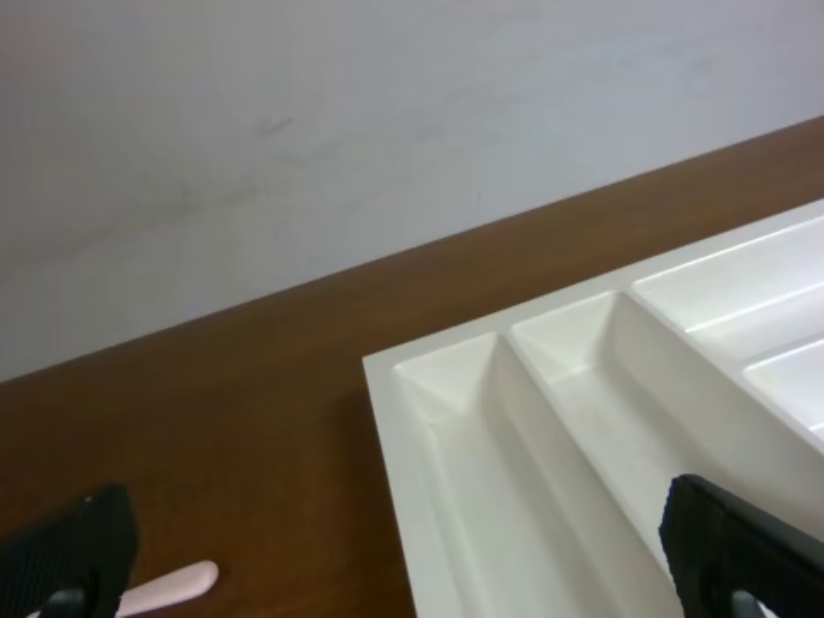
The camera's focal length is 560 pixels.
The forward distance from the fingertips along the tool axis to the tray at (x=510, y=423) is 211 millimetres.
To center on the tray, the arm must translate right.
